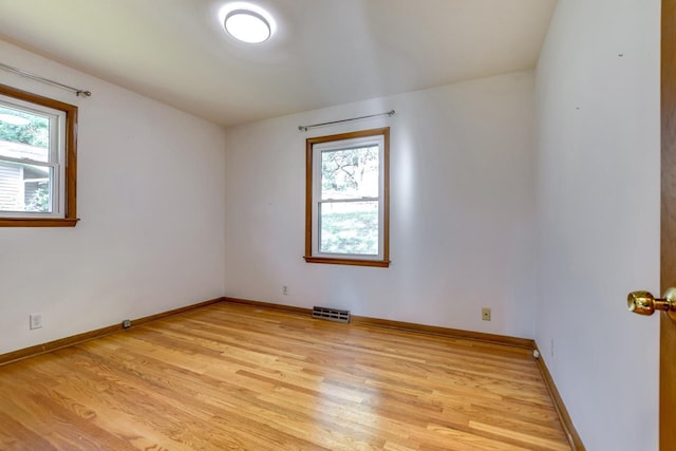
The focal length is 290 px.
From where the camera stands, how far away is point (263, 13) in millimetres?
1920

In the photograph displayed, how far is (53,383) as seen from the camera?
1967 millimetres

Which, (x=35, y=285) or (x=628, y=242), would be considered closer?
(x=628, y=242)

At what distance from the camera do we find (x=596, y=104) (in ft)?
4.07

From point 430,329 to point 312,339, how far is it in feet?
3.89

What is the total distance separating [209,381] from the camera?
6.64ft

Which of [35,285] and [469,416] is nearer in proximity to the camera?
[469,416]

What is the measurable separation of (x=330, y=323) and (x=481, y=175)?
2.20m

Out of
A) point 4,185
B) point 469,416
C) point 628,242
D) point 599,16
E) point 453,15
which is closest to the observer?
point 628,242

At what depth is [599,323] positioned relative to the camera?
118 cm

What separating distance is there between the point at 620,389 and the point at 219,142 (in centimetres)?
448

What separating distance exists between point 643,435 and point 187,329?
3.36 metres

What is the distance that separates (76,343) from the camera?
8.69 ft

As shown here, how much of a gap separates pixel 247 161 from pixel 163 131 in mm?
1033

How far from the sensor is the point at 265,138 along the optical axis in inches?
154

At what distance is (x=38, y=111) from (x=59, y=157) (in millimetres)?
388

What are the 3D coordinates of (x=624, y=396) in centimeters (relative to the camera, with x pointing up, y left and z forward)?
(-56, -94, 95)

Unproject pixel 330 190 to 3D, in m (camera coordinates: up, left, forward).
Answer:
(0.42, 0.10, 3.55)

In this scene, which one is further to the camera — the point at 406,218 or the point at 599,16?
the point at 406,218

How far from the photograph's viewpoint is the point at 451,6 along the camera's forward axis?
1870 mm

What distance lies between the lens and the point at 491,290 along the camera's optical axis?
8.93 ft

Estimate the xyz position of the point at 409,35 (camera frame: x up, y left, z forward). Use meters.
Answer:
(1.39, -0.52, 2.14)

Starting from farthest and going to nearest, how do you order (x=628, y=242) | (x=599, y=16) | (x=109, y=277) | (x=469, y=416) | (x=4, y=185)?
(x=109, y=277) → (x=4, y=185) → (x=469, y=416) → (x=599, y=16) → (x=628, y=242)
